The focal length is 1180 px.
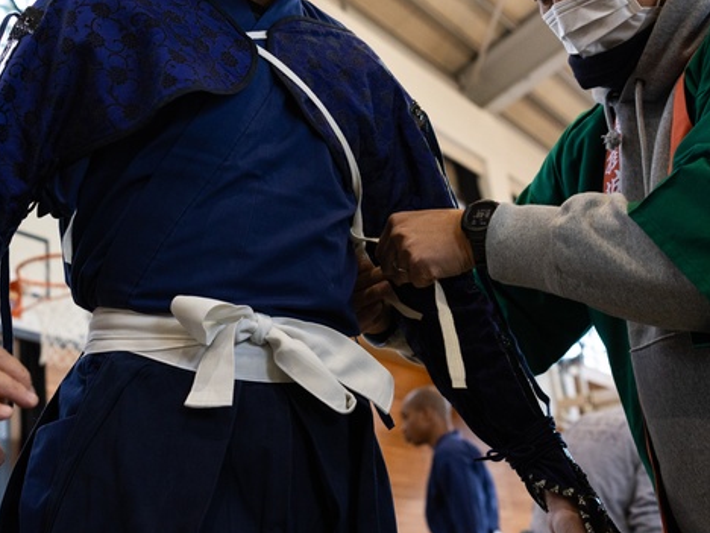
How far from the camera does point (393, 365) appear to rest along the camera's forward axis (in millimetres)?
9869

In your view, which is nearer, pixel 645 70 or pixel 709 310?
pixel 709 310

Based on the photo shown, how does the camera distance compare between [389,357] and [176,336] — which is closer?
[176,336]

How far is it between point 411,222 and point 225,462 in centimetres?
44

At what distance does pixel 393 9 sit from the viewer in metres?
10.4

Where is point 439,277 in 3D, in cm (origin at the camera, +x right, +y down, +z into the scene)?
(11, 1, 155)

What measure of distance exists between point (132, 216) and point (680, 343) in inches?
30.7

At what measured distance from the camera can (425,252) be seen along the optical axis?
1.53m

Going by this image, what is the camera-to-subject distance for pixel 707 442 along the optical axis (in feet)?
5.33

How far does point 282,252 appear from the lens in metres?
1.39

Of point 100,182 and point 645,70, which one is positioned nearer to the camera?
point 100,182

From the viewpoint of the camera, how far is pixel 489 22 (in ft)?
36.6

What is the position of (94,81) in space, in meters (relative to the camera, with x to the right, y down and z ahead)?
(-0.31, -0.22, 1.36)

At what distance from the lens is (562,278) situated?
1548 millimetres

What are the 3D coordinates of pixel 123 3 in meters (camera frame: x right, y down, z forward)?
(-0.28, -0.32, 1.41)

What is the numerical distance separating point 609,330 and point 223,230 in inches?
31.2

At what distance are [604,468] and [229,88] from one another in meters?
2.80

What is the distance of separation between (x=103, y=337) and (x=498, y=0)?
9.67 m

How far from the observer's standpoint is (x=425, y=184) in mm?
1669

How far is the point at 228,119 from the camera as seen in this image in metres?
1.41

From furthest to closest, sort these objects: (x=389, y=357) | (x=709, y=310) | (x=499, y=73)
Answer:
(x=499, y=73) → (x=389, y=357) → (x=709, y=310)

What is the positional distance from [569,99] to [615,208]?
462 inches

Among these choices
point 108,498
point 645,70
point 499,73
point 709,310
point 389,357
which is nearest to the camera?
point 108,498
